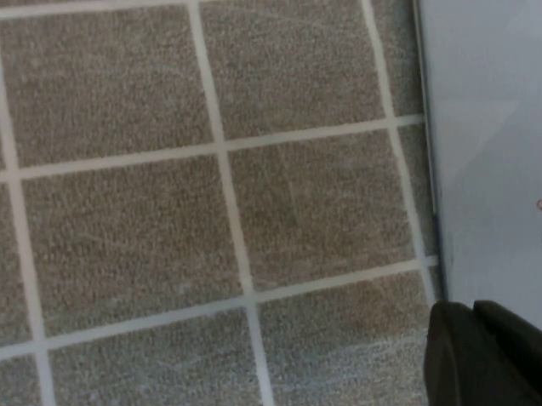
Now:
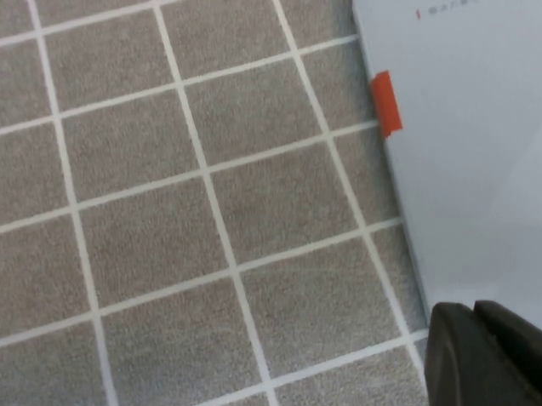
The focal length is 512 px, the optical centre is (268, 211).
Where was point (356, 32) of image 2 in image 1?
out of view
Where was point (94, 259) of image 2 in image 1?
out of view
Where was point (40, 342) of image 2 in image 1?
out of view
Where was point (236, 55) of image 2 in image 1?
out of view
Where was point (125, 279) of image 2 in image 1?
out of view
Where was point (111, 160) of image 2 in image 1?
out of view
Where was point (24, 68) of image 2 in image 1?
out of view
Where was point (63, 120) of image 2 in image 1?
out of view
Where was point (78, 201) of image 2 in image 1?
out of view
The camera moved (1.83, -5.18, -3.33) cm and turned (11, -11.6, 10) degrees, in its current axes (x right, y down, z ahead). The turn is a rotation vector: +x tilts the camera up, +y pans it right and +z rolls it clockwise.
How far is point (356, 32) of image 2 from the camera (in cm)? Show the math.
Match in image 1: out of view, so can't triangulate
Depth by eye ~ 23.8 cm
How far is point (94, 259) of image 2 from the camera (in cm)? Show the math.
Match in image 1: out of view, so can't triangulate
Depth by eye ~ 20.0 cm
